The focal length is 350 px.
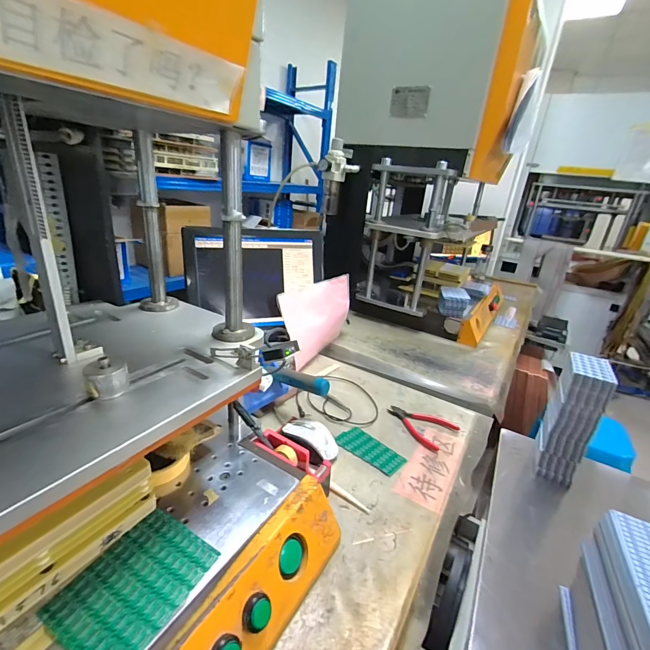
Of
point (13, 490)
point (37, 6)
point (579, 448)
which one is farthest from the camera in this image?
point (579, 448)

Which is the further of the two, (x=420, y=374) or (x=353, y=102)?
(x=353, y=102)

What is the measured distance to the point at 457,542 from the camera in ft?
2.010

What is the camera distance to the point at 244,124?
0.368 m

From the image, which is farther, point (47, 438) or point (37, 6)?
point (47, 438)

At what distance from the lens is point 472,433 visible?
0.735m

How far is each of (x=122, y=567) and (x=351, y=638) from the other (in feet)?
0.840

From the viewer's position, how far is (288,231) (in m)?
0.933

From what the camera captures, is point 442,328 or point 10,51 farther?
point 442,328

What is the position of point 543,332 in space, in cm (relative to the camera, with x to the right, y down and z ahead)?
(111.0, 3.9, 176.8)

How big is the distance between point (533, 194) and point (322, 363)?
233.4 centimetres

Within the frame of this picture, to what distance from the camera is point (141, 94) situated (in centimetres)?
26.1

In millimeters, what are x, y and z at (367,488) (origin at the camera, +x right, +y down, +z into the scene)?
(71, 272, 581)

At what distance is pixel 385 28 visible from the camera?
1002 millimetres

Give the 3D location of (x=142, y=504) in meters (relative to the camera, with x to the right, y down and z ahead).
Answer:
(-0.190, 0.186, 0.363)

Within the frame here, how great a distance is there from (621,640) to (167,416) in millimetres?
550

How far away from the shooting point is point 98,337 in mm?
480

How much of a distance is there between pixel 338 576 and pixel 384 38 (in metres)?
1.293

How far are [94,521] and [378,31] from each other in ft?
4.250

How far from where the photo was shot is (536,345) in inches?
69.68

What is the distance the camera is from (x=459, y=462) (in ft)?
2.130

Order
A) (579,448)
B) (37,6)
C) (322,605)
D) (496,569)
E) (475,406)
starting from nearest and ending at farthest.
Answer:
(37,6)
(322,605)
(496,569)
(579,448)
(475,406)

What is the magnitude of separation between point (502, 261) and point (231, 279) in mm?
2381
